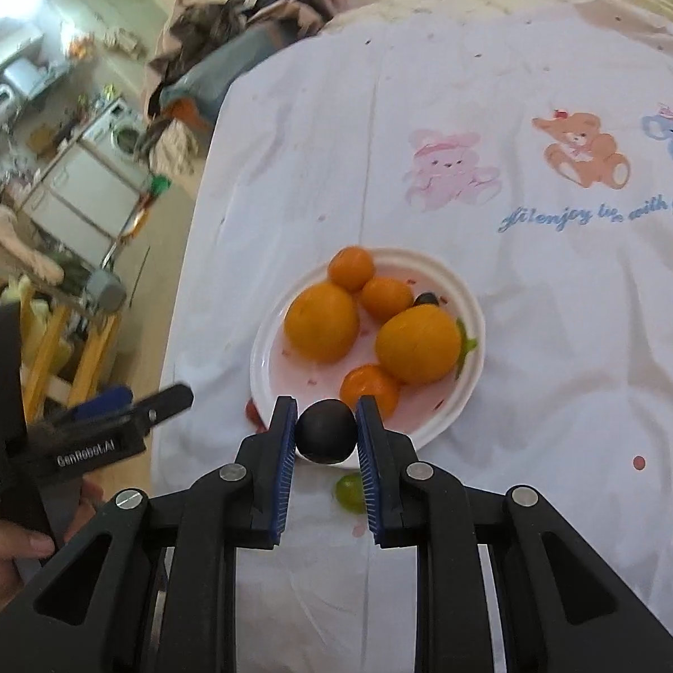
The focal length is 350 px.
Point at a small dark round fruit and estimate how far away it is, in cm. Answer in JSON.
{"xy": [326, 431], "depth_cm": 11.1}
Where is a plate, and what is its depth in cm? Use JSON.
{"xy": [472, 372], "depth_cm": 22.4}
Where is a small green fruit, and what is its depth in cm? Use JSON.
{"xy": [349, 493], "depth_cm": 21.9}
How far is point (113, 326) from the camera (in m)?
1.298
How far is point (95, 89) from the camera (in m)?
2.009
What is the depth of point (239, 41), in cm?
56.5
